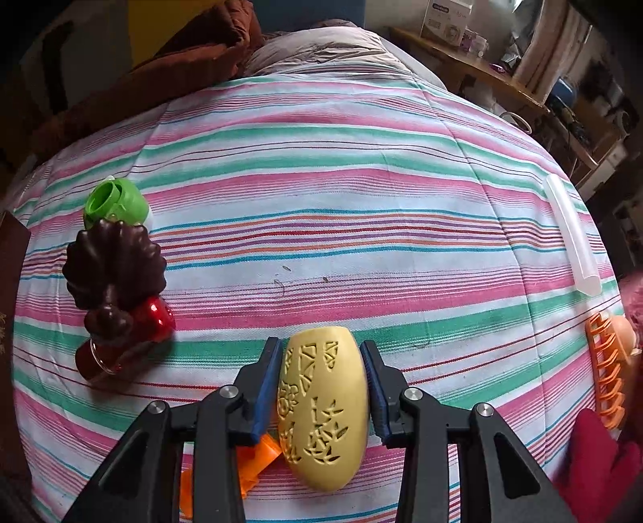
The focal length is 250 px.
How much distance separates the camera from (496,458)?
1.78 inches

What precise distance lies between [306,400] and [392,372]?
3.7 centimetres

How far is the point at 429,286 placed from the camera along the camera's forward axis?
0.154 metres

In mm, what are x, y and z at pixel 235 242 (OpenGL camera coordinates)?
(-56, 28, -157)

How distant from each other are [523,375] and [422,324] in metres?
0.102

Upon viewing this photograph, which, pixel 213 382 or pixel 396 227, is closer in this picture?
pixel 213 382

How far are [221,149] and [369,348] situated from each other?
8.22 inches

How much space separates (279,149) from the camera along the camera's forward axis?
0.193m

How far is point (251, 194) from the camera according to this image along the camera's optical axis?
0.173 meters

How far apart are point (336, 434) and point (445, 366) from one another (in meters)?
0.089

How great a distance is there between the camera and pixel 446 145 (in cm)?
21.7

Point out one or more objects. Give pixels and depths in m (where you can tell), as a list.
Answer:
- dark brown leaf-shaped toy [115,265]: 0.098 m
- orange block [257,459]: 0.092 m
- orange rack [607,370]
- clear tube [571,233]
- green capped toy [117,201]: 0.126 m

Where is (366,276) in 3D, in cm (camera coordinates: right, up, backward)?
(2.9, 0.5, -15.3)

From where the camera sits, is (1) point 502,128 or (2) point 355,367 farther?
(1) point 502,128

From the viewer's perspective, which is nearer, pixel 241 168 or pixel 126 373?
pixel 126 373

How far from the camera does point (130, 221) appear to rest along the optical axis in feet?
0.435

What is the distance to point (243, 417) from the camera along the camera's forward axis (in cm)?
7.2

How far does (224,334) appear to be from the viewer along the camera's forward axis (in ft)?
0.441
